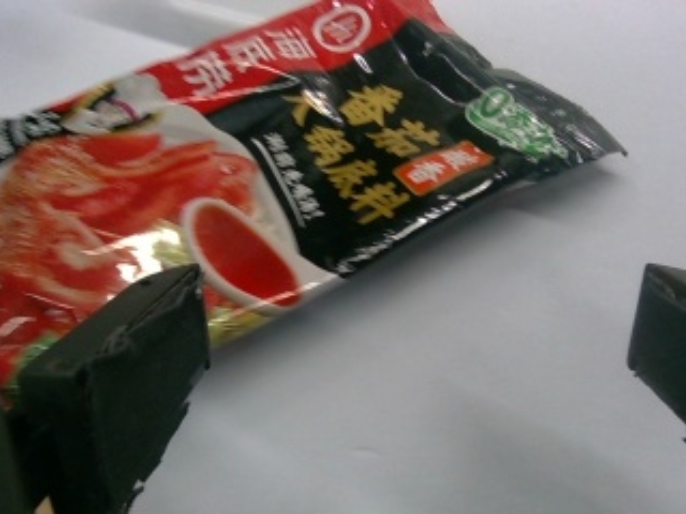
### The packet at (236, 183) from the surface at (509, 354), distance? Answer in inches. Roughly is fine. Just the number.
4

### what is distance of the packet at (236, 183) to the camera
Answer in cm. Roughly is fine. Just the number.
16

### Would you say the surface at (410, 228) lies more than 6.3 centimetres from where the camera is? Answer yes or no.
Yes.

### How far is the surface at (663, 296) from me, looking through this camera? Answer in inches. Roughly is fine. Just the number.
3

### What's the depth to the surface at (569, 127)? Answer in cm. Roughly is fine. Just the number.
17

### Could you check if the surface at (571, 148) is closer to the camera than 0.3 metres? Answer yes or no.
Yes.

